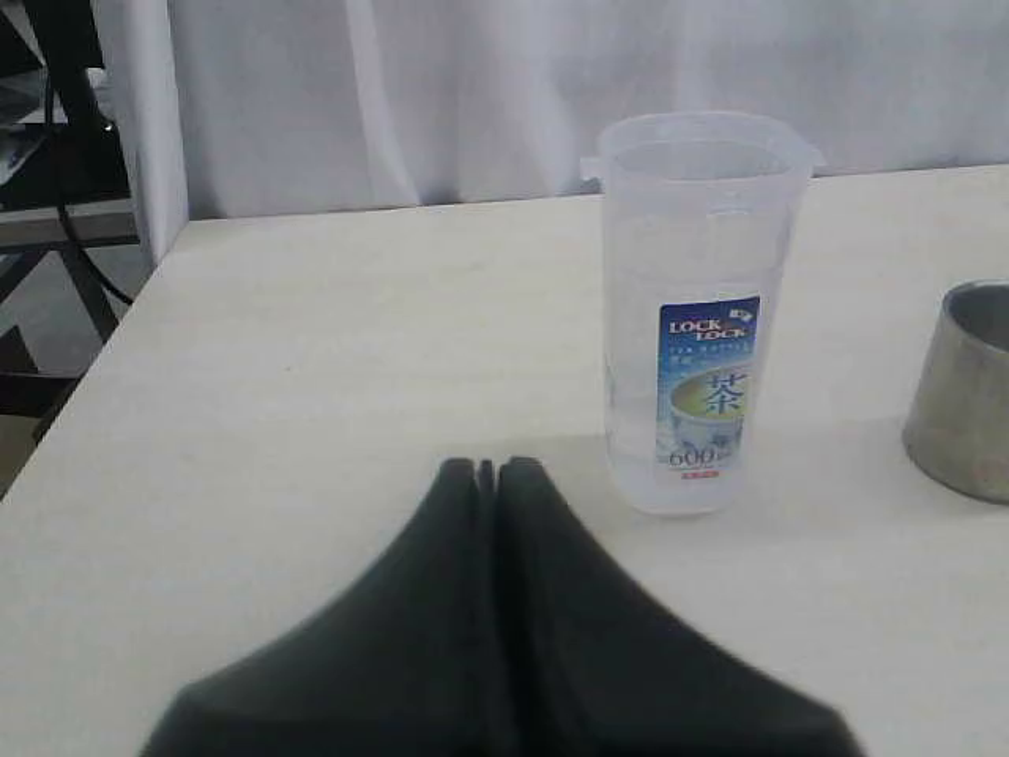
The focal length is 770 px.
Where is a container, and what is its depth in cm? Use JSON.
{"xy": [694, 308], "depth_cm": 29.7}
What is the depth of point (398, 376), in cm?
46.8
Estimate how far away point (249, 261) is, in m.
0.607
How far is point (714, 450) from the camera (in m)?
0.339
